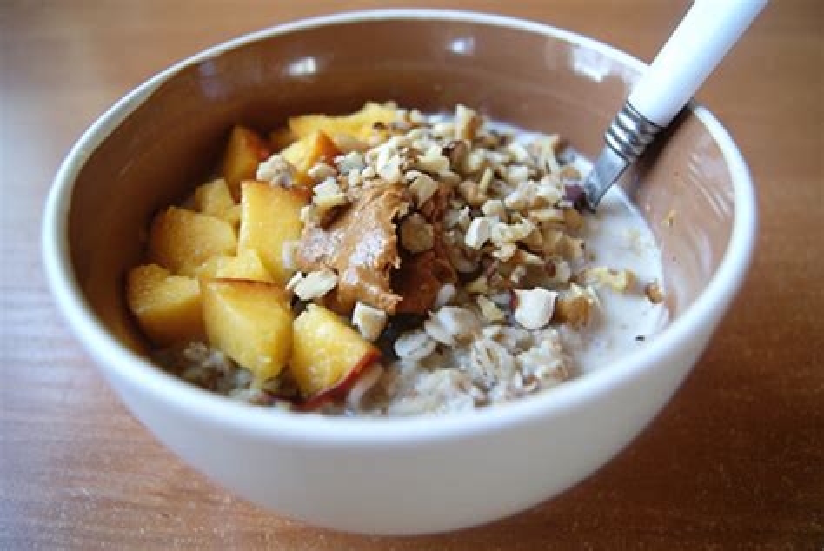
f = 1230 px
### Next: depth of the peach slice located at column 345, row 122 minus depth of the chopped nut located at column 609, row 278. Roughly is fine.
Along the optical axis, the peach slice located at column 345, row 122 is offset behind the chopped nut located at column 609, row 278 by 5 centimetres.

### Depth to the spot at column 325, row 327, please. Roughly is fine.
The camera is separated from the spot at column 325, row 327 by 26 centimetres.

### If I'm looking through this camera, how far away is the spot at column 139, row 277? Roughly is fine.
The distance from the camera to the spot at column 139, row 277 is 28 centimetres.

